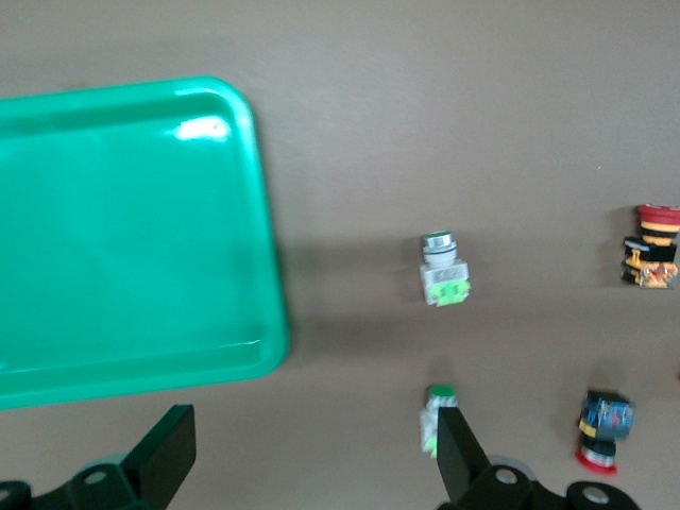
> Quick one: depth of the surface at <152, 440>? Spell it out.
twelve centimetres
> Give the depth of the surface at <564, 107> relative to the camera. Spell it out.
thirty-seven centimetres
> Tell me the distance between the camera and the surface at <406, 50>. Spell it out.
thirty-six centimetres
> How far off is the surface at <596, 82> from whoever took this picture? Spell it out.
thirty-six centimetres
